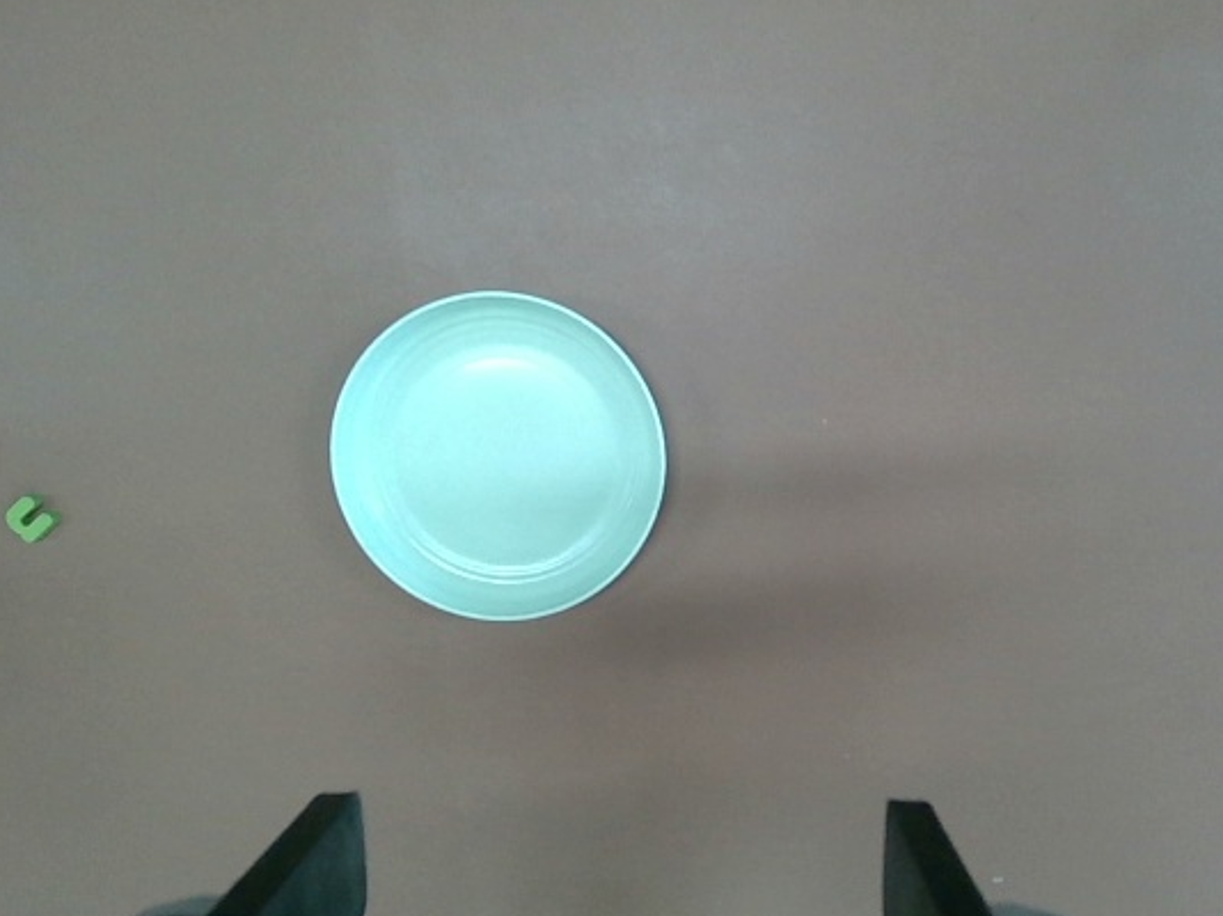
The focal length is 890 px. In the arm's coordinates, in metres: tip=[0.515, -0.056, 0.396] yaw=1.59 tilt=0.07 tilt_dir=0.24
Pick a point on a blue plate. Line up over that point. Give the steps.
Blue plate: pixel (498, 436)
Where the gripper would land: (656, 482)
Error right in the picture ≈ -0.097 m
Error up in the picture ≈ 0.027 m
Picture right, in the arm's axes = (cos(yaw), sin(yaw)) = (cos(1.59), sin(1.59)) = (-0.019, 1.000)
Picture up, in the arm's axes = (-sin(yaw), cos(yaw)) = (-1.000, -0.019)
Move = error right × picture right + error up × picture up = -0.097 × (-0.019, 1.000) + 0.027 × (-1.000, -0.019) = (-0.025, -0.098) m
New position = tip + move = (0.515, -0.056) + (-0.025, -0.098) = (0.490, -0.154) m
Distance to move = √((-0.025)² + (-0.098)²) = 0.101 m
Lined up to begin with (within 0.02 m)? 0.101 ≥ 0.02, so no
